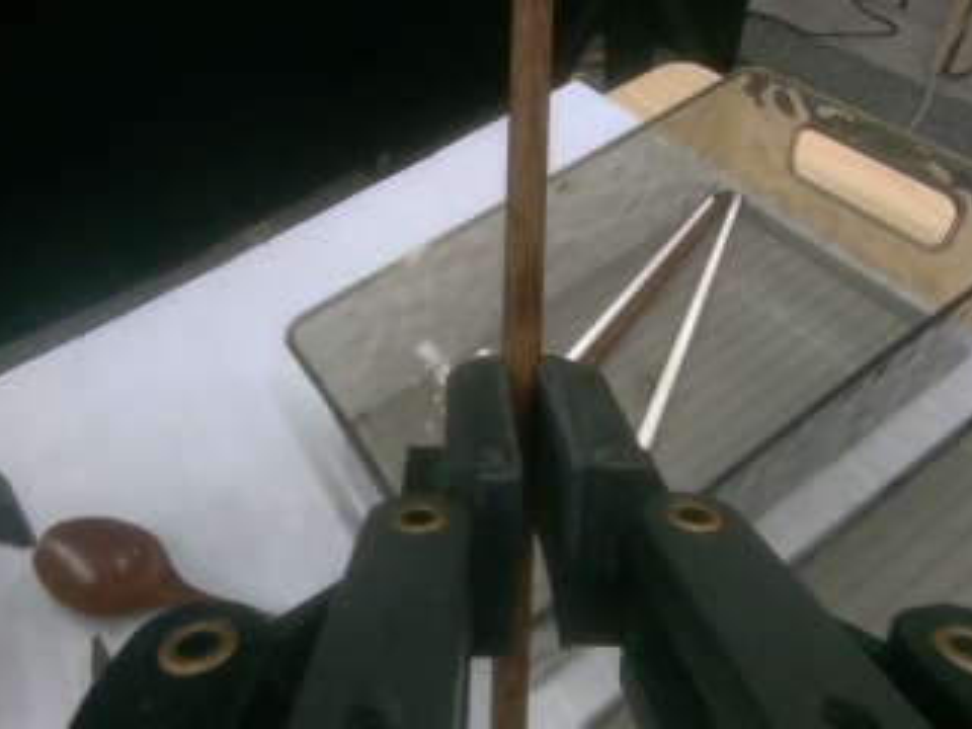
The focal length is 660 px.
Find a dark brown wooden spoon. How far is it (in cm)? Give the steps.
Position in the image: (101, 563)
Endpoints: (124, 523), (124, 615)
Span in pixels = 615 - 523 = 92 px
Real span ≈ 3.9 cm
Depth = focal length * real span / span in pixels = 660 * 3.9 / 92 = 28.0 cm
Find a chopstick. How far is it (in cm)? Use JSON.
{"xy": [657, 411], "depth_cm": 29.2}
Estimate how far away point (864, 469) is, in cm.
26.9
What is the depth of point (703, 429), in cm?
29.1
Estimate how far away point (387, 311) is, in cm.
29.4
